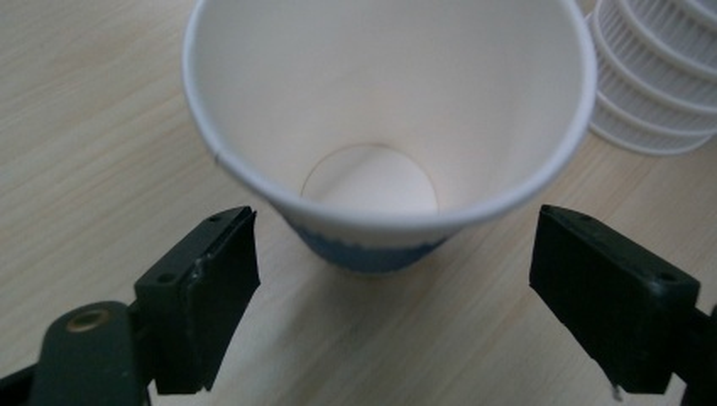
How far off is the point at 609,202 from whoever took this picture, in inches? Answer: 6.3 in
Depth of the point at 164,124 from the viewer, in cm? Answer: 16.9 cm
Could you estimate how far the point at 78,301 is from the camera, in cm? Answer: 13.8 cm
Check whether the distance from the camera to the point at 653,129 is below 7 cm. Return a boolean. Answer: false
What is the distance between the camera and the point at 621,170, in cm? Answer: 16.7 cm
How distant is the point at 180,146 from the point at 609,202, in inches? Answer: 7.6 in
